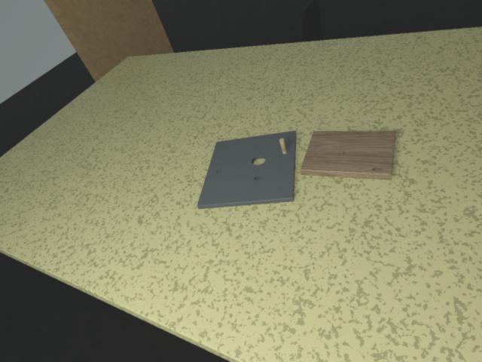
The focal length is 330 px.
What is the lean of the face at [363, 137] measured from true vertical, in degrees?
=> 90 deg
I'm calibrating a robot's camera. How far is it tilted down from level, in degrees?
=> 41 deg
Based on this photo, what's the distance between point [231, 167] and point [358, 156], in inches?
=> 8.6 inches
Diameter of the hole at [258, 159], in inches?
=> 1.0 inches
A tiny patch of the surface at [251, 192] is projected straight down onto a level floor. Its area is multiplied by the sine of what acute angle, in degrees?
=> 90 deg
